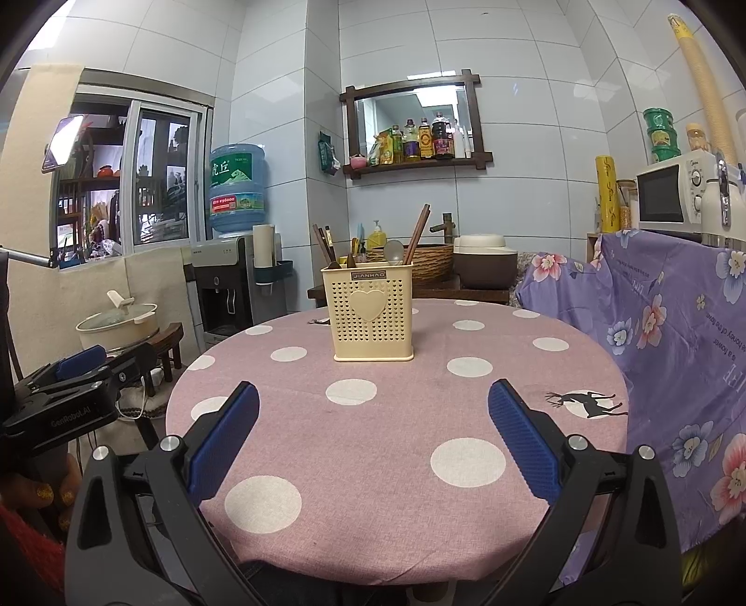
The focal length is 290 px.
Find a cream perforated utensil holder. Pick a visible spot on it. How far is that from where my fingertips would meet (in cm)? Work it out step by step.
Where the fingertips would meet: pixel (376, 379), depth ≈ 12.9 cm
Cream perforated utensil holder: pixel (369, 299), depth ≈ 43.8 cm
Forward = object depth − fingertip depth = 43.8 − 12.9 = 30.9 cm
Right of the fingertips ≈ -0.8 cm
Down from the fingertips ≈ -3.8 cm
Straight-line distance = √(forward² + right² + down²) = √(30.9² + (-0.8)² + (-3.8)²) = 31.1 cm
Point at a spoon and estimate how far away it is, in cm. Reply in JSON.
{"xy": [395, 249], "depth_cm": 47.8}
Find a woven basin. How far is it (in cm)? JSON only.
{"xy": [433, 259], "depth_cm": 105.5}
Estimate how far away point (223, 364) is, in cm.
46.6
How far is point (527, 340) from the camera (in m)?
0.48
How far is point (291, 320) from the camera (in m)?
0.73
